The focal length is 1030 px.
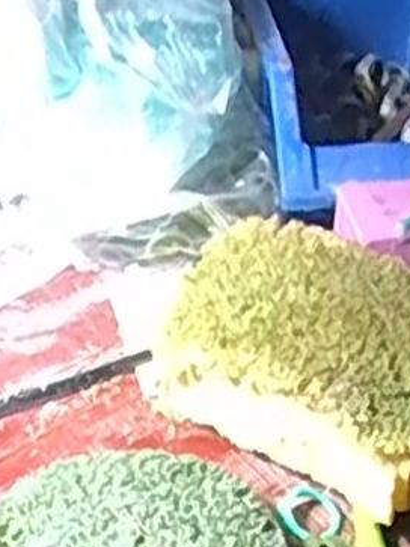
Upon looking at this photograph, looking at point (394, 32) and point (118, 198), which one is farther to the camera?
point (394, 32)

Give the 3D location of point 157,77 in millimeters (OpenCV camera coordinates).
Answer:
(-19, -80, 448)

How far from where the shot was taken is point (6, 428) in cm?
40.3

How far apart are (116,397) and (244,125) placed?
0.15 metres

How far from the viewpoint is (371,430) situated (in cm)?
34.0

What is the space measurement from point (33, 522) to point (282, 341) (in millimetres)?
107

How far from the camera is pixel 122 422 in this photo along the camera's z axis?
1.329ft

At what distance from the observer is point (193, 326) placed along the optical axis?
1.278 feet

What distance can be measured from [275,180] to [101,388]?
13.1cm

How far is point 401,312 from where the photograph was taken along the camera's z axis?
1.236ft

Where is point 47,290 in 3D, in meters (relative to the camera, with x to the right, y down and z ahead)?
(-0.071, 0.008, 0.475)

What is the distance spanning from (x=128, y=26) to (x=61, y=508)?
0.22 meters

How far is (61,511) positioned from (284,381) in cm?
8.6

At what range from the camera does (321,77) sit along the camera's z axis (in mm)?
598

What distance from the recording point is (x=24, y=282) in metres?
0.48

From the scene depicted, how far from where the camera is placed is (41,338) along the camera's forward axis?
0.45 m

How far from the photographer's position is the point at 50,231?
482 mm

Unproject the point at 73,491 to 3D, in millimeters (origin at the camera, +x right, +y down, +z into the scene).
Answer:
(-44, 73, 344)

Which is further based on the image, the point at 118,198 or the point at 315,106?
the point at 315,106

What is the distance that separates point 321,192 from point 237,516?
0.620 feet
